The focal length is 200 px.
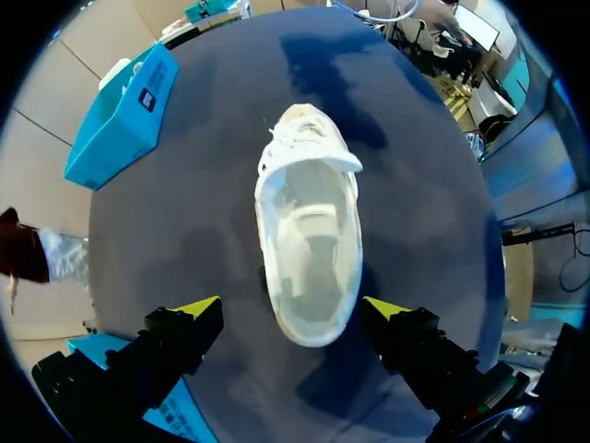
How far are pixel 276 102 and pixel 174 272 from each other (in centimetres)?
34.2

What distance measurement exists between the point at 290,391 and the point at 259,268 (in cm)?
20.2

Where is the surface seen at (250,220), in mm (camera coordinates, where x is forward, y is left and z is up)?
(268, 60, 8)

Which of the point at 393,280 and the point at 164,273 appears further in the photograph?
the point at 164,273

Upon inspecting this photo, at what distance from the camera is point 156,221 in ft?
0.953

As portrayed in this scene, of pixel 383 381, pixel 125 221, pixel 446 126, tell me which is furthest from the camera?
pixel 125 221

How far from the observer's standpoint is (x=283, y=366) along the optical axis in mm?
226

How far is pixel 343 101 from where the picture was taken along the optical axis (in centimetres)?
28.8

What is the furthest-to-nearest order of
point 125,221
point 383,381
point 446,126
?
point 125,221 > point 446,126 > point 383,381

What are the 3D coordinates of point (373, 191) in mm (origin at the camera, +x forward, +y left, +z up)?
(255, -113, 48)

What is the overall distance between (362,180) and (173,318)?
0.874ft

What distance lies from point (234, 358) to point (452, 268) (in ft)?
1.173

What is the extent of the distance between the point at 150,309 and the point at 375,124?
1.687ft

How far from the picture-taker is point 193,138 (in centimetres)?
31.1

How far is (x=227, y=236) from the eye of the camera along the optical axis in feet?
0.879

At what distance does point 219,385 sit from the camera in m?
0.227

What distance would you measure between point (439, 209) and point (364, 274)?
6.25 inches

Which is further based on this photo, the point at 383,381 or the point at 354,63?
the point at 354,63

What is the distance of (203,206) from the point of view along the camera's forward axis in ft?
0.924

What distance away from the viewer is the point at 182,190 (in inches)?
11.53

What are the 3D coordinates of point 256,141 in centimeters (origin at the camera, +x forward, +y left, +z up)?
(29.1, 5.9, 13.6)

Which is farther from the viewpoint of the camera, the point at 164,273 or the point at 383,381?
the point at 164,273

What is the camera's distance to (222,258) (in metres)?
0.263
